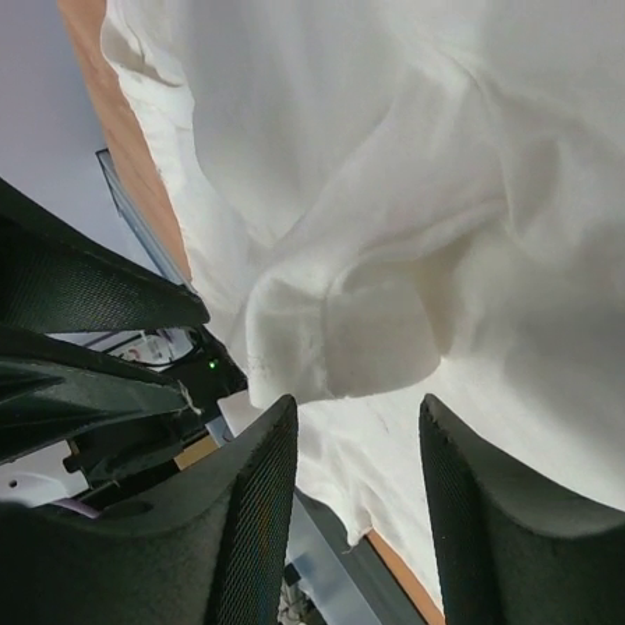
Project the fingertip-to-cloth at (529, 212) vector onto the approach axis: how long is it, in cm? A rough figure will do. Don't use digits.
One centimetre

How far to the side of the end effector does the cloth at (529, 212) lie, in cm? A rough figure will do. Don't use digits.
Right: four centimetres

